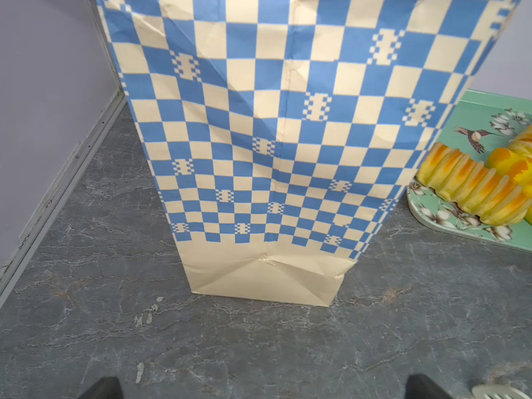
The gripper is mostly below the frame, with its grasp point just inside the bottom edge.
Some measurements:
In the gripper's own frame, what's the up/down move from the current aim to the checkered paper bag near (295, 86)? Round it. Answer: up 8 cm
How far does the hand have to reach forward to get level with the checkered paper bag? Round it. Answer: 8 cm
By how much, and which way, is the checkered paper bag off to the side of the gripper? Round it. Answer: right 2 cm
